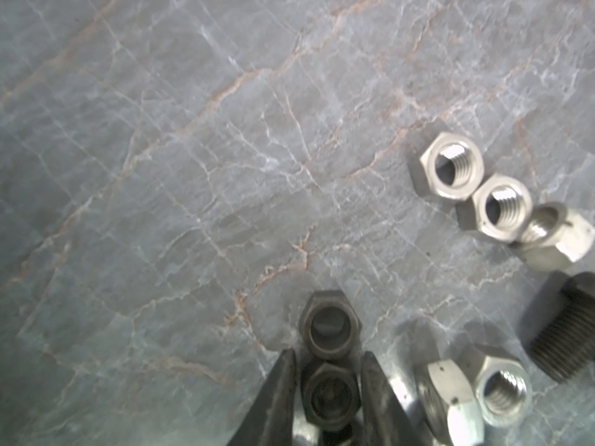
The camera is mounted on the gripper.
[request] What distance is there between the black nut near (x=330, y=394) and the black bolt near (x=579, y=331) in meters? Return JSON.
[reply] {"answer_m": 0.095}
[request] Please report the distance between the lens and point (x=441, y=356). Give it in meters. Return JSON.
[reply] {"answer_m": 0.095}
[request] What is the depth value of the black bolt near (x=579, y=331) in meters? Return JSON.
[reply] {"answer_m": 0.082}
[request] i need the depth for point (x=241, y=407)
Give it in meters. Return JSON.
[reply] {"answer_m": 0.096}
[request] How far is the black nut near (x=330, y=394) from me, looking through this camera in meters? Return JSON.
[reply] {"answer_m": 0.088}
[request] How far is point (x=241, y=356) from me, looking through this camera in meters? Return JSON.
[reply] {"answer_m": 0.096}
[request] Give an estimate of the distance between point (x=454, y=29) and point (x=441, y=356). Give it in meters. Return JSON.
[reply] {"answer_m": 0.125}
